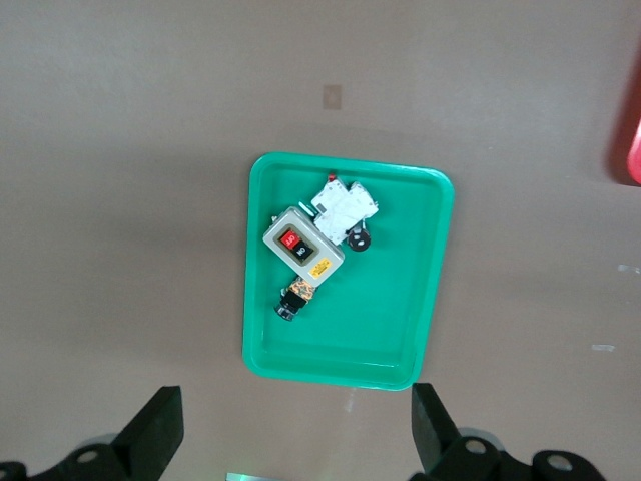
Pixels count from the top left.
the green tray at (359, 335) lateral offset relative to the gripper (cm; count right as positive): 6.3
end effector to the green tray axial (cm): 41.5
